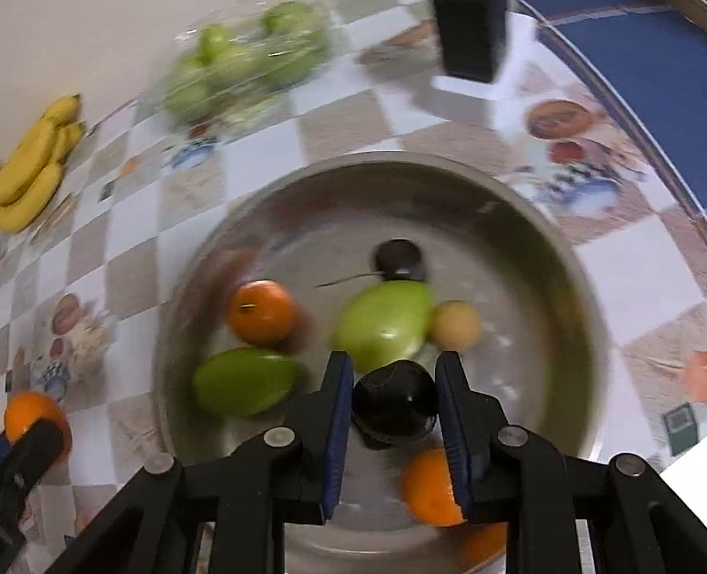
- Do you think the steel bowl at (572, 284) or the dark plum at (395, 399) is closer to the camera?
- the dark plum
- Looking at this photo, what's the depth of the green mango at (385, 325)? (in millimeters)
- 178 millimeters
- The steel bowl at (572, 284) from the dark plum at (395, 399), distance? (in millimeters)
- 104 millimeters
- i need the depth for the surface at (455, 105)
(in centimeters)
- 23.8 centimeters
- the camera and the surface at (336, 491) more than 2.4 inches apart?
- yes
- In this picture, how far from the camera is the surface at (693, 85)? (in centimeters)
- 20.4 centimeters
